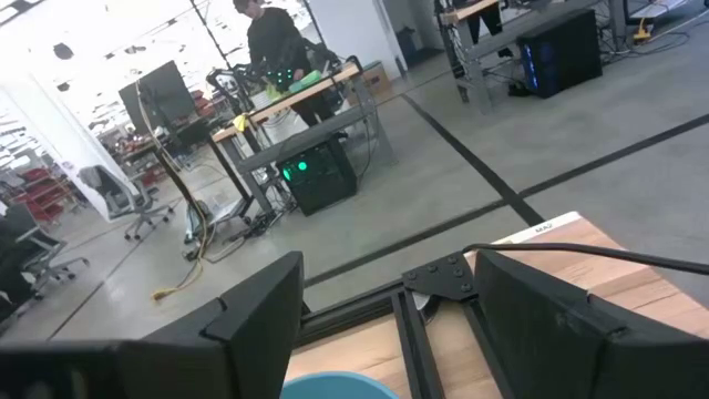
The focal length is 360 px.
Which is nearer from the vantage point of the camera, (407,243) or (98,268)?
(407,243)

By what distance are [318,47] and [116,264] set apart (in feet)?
10.360

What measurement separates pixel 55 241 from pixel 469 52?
4794 millimetres

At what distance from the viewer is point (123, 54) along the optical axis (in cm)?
434.3

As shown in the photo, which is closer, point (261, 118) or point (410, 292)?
point (410, 292)

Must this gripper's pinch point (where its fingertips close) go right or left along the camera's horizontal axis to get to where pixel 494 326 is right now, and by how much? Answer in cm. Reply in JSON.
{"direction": "right", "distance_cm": 2.6}

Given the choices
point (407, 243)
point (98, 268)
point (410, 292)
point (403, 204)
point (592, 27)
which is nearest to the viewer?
point (410, 292)

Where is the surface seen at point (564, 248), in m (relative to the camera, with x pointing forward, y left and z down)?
(0.317, -0.186, 0.042)

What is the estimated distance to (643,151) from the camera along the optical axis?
5.912 ft

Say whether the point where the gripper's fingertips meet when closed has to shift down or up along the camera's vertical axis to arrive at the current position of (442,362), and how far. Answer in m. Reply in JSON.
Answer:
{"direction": "down", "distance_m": 0.105}

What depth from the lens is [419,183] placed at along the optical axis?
2.565 metres

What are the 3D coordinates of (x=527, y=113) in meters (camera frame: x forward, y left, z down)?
(2.779, -1.339, -0.682)

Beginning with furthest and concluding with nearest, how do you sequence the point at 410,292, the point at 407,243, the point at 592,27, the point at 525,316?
the point at 592,27 > the point at 407,243 > the point at 410,292 > the point at 525,316

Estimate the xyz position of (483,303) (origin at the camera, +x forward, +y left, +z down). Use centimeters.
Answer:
(10.0, -3.6, 2.8)

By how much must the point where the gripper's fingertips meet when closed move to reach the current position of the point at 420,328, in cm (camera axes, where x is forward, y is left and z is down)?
(18.0, -4.2, 8.4)

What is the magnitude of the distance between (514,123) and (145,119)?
2931mm

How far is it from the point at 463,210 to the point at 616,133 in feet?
3.217

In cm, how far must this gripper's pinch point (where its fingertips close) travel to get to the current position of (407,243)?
191.9

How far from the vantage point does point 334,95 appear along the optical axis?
3.035 meters

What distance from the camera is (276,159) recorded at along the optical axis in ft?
9.311

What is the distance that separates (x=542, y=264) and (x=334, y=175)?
99.90 inches

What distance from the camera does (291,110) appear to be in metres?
3.042

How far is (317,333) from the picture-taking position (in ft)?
1.151

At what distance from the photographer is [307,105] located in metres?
3.045

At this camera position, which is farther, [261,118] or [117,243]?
[117,243]

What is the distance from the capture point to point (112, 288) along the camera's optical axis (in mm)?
3329

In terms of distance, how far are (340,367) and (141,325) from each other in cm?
273.0
